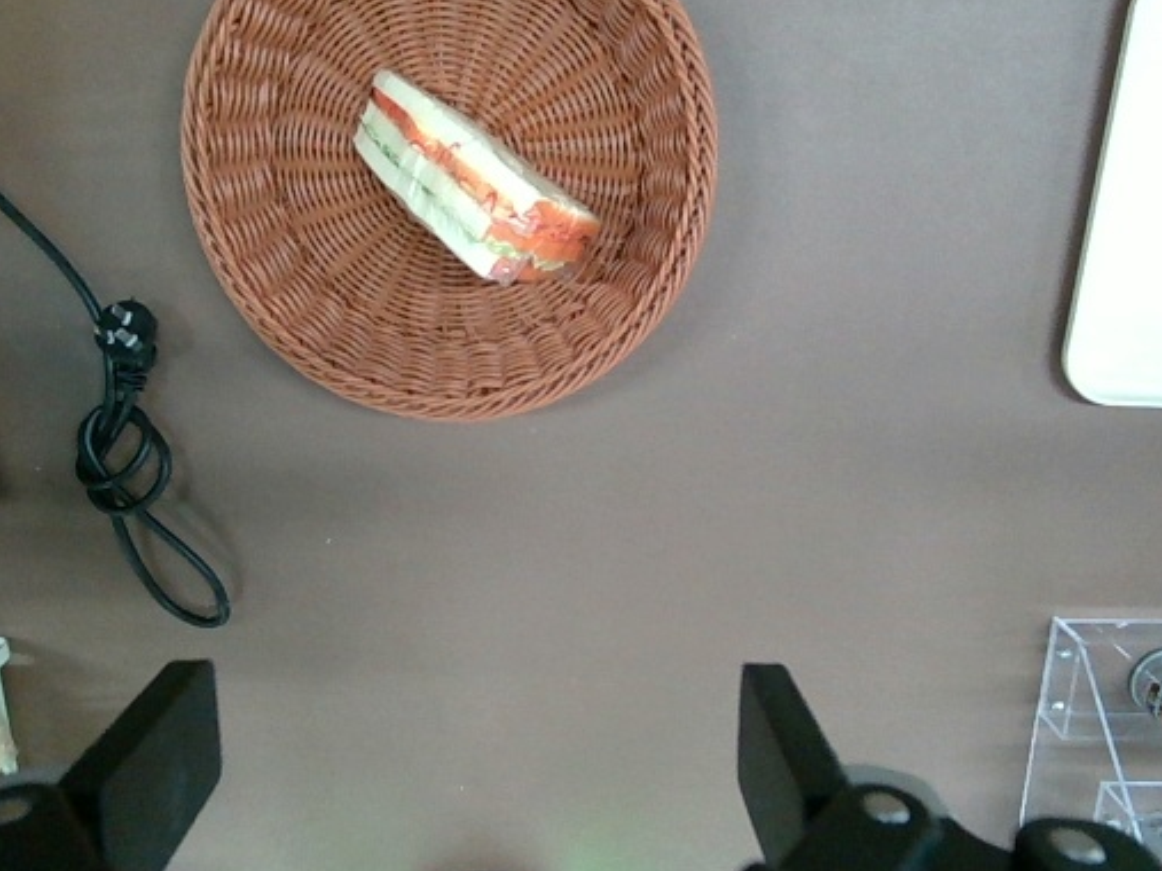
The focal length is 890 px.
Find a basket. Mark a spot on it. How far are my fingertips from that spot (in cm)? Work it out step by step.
Where the fingertips would meet: at (485, 677), depth ~ 16.3 cm
Basket: at (271, 267), depth ~ 52.3 cm
Ahead = object depth - fingertip depth = 52.3 - 16.3 = 36.0 cm
Right of the fingertips ~ -15.3 cm
Down from the fingertips ~ -12.6 cm
Total distance = sqrt(ahead**2 + right**2 + down**2) = sqrt(36.0**2 + (-15.3)**2 + (-12.6)**2) = 41.1 cm
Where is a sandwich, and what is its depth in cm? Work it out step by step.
Location: (473, 182)
Opposite edges: (429, 231), (495, 143)
Span in pixels = sqrt((495 - 429)**2 + (231 - 143)**2) = 110 px
Physical span ~ 5.5 cm
Depth = focal length * physical span / span in pixels = 890 * 5.5 / 110 = 44.5 cm
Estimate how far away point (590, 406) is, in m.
0.573
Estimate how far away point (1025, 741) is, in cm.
63.0
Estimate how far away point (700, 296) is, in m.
0.554
